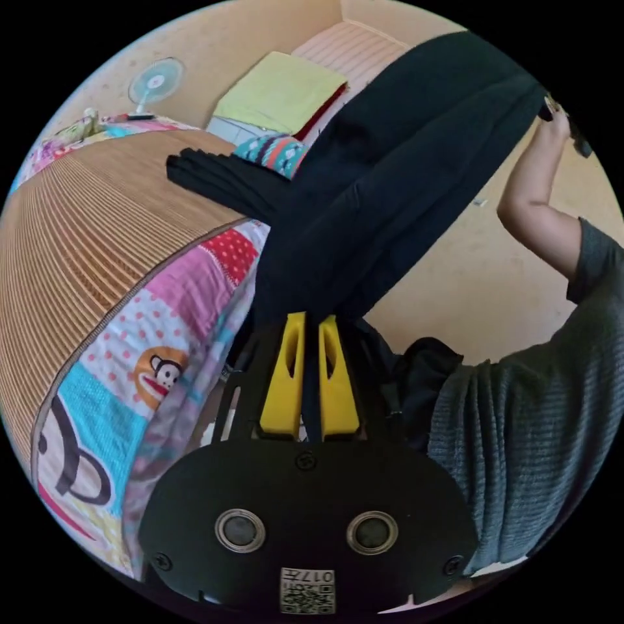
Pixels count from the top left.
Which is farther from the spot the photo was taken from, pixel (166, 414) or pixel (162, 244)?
pixel (162, 244)
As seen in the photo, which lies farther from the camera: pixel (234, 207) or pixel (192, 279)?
pixel (234, 207)
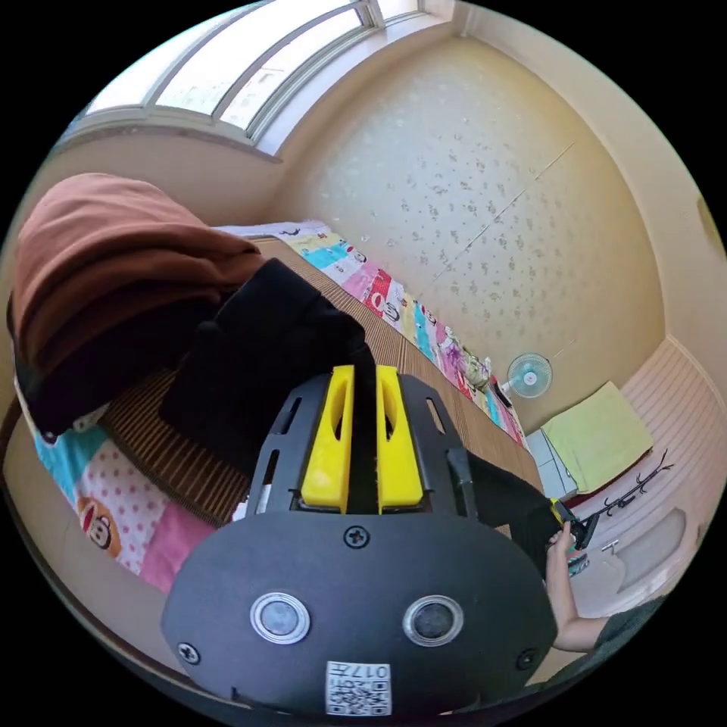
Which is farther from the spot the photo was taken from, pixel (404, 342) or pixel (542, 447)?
pixel (542, 447)
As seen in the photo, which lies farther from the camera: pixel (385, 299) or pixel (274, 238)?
pixel (385, 299)
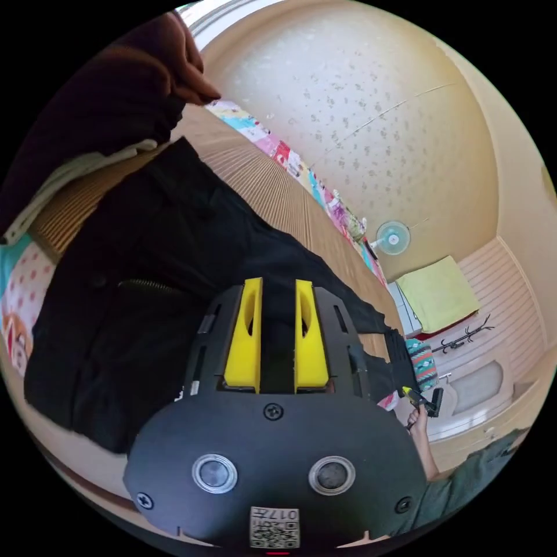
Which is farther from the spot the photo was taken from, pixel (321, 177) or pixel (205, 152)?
pixel (321, 177)
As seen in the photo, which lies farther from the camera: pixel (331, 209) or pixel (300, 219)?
pixel (331, 209)
